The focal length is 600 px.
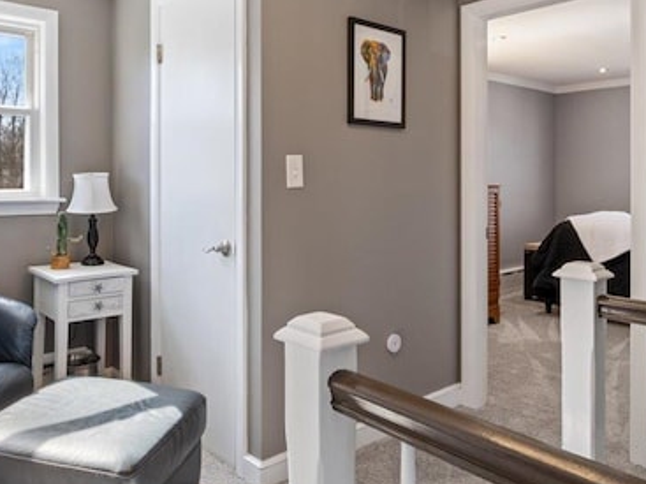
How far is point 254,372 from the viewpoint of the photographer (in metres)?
2.46

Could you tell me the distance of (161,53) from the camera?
9.40 feet

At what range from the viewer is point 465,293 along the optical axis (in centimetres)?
337

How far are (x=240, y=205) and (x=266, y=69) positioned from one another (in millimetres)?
549

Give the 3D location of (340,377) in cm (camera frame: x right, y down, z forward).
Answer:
(3, 22, 104)

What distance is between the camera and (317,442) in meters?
1.04

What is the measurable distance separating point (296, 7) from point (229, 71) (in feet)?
1.23

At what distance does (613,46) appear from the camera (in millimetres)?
5653

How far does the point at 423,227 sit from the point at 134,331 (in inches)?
63.9

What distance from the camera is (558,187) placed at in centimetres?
834

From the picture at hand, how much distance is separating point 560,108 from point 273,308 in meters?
6.92

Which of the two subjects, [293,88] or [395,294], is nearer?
[293,88]

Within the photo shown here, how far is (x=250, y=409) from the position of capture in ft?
8.18

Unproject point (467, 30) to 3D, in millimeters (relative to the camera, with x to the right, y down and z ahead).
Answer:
(757, -1123, 3221)

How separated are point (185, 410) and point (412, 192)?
1554 mm

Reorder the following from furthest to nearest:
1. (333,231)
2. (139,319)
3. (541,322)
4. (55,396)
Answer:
(541,322) > (139,319) > (333,231) > (55,396)

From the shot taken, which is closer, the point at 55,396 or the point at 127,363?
the point at 55,396

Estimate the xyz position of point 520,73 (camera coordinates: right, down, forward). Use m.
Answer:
(2.23, -1.94, 7.06)

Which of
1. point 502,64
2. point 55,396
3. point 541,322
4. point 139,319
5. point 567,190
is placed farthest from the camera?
point 567,190

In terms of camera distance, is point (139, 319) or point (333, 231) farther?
point (139, 319)

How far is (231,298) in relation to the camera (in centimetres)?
253

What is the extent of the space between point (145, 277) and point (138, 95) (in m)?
0.97

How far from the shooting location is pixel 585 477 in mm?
731
